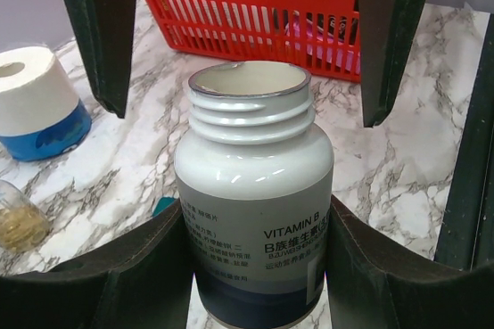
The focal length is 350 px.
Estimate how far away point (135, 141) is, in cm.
47.2
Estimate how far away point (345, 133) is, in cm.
45.5
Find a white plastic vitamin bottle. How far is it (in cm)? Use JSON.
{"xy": [254, 159], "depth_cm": 9.2}
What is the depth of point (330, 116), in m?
0.48
